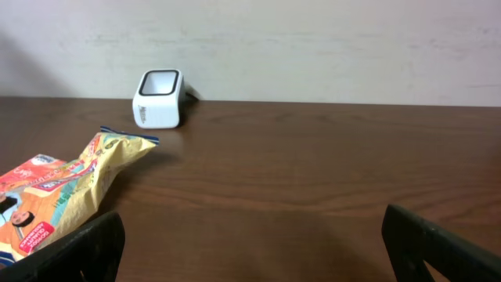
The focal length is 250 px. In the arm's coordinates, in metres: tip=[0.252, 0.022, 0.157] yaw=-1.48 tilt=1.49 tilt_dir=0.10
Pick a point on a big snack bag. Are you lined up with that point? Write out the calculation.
Big snack bag: at (52, 190)
Going straight down, the gripper lands: below the image
Offset right in the image ≈ -0.219 m
Offset up in the image ≈ 0.146 m
Image right, in the arm's axes = (cos(yaw), sin(yaw)) = (cos(-1.48), sin(-1.48)) = (0.091, -0.996)
Image up, in the arm's axes = (-sin(yaw), cos(yaw)) = (0.996, 0.091)
Move = offset right × image right + offset up × image up = -0.219 × (0.091, -0.996) + 0.146 × (0.996, 0.091) = (0.125, 0.231) m
Goal = tip + move = (0.252, 0.022) + (0.125, 0.231) = (0.377, 0.253) m
Length of the move = √(0.125² + 0.231²) = 0.263 m
Lined up (within 0.02 m)? 0.263 ≥ 0.02, so no
